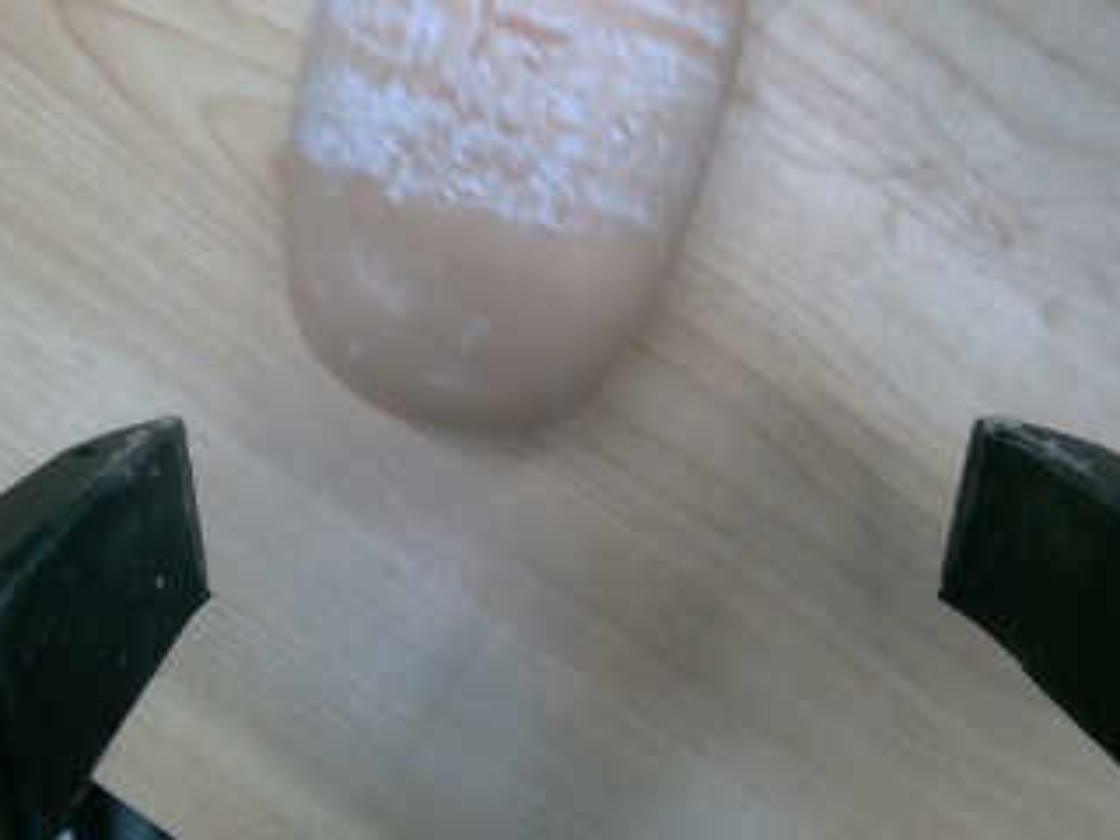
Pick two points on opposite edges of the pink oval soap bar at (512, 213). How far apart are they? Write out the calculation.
True size ≈ 5.4 cm
Endpoints: (288, 213), (687, 213)
Size in pixels = 687 - 288 = 399 px
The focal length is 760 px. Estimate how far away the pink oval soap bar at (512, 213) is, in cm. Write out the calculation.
Depth = focal length * true size / size in pixels = 760 * 5.4 / 399 = 10.3 cm
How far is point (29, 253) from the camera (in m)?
0.136
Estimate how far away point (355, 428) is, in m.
0.133
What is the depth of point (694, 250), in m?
0.118
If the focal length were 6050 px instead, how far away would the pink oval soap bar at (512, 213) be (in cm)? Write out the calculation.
Depth = focal length * true size / size in pixels = 6050 * 5.4 / 399 = 81.9 cm
